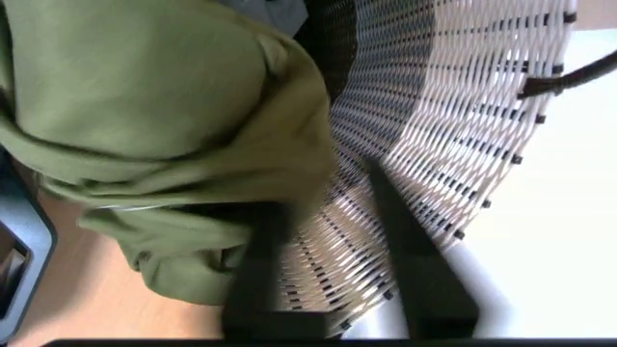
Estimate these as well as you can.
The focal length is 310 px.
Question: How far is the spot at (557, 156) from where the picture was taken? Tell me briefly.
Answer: Close to 0.604 m.

